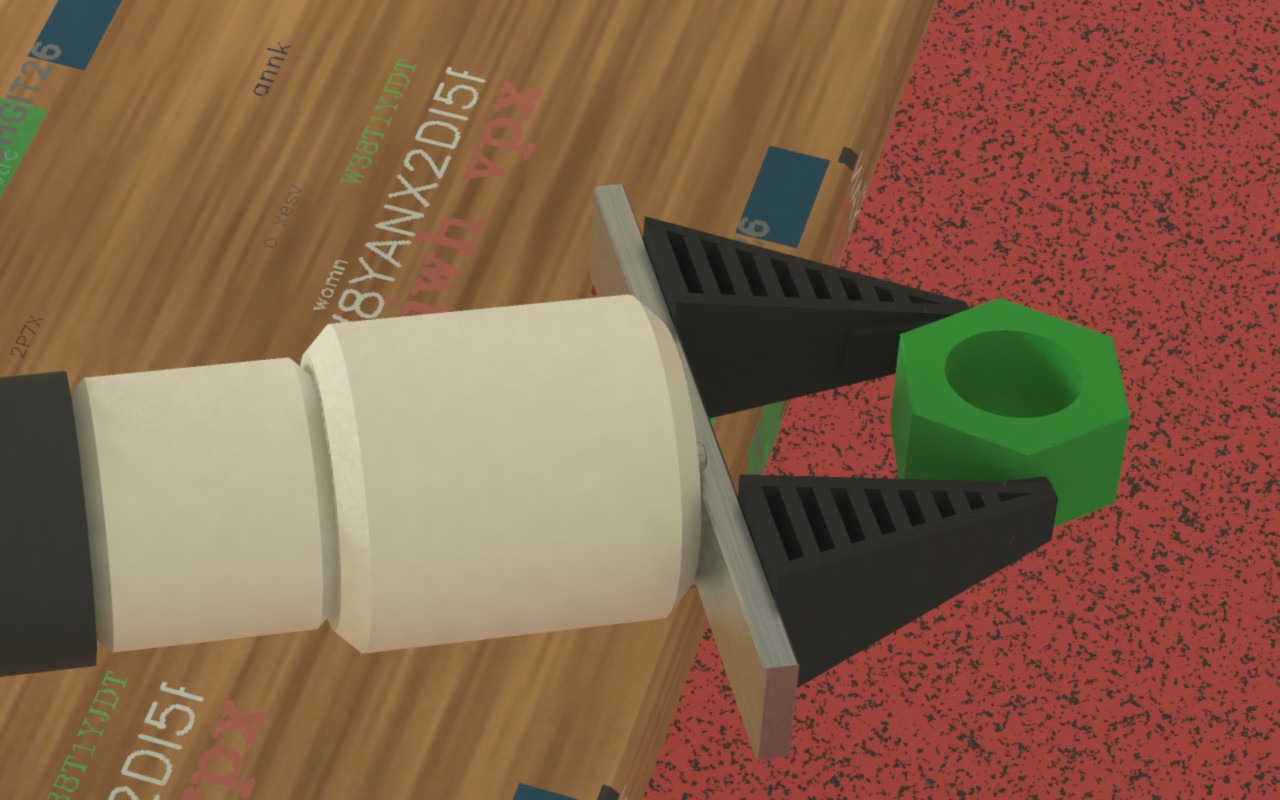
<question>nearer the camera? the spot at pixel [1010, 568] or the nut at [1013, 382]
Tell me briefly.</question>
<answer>The nut at [1013, 382] is in front.</answer>
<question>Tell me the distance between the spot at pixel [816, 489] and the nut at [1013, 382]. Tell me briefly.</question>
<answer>About 6.3 cm apart.</answer>
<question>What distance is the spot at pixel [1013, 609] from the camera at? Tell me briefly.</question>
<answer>Somewhere near 149.6 cm.</answer>
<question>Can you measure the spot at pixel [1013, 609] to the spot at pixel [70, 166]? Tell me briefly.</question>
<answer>The distance is about 74.4 cm.</answer>
